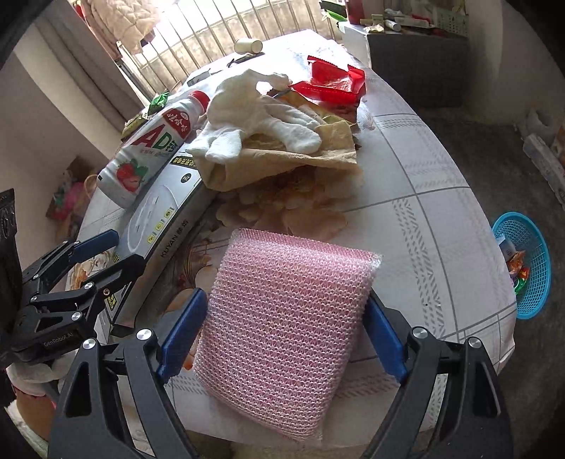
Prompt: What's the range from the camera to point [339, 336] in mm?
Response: approx. 89 millimetres

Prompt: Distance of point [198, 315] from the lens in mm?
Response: approx. 100 millimetres

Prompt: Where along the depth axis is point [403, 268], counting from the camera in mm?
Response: approx. 118 millimetres

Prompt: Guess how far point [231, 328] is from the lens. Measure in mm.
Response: approx. 106 millimetres

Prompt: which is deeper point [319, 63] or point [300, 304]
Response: point [319, 63]

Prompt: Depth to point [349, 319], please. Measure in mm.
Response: approx. 91 millimetres

